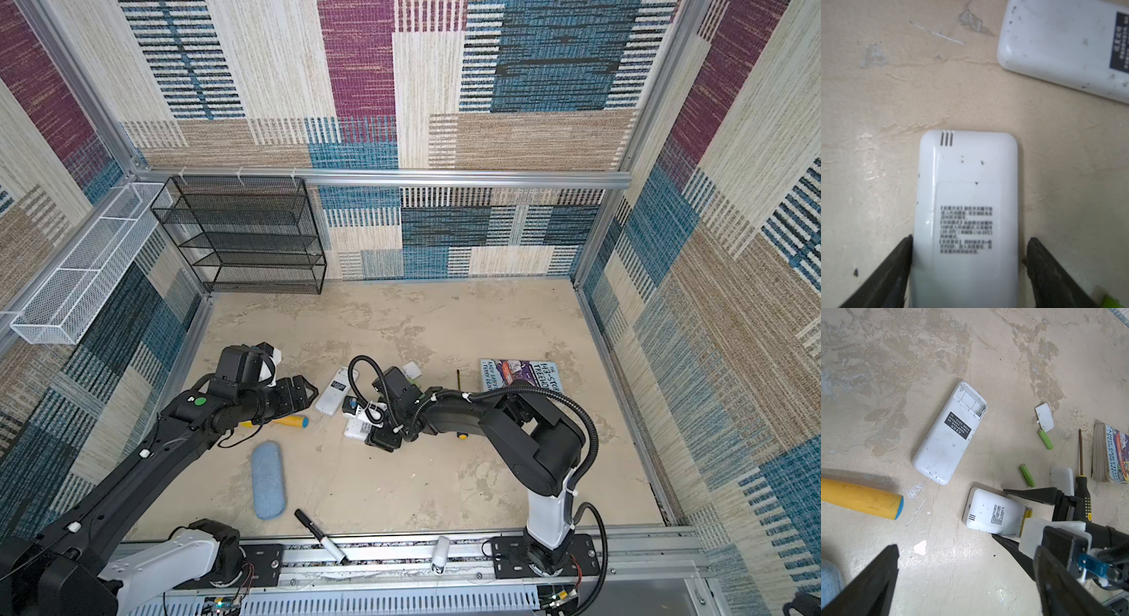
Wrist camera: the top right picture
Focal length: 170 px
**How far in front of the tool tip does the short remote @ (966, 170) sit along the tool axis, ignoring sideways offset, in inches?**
0.5 inches.

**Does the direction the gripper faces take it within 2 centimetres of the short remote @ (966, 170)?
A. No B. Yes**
A

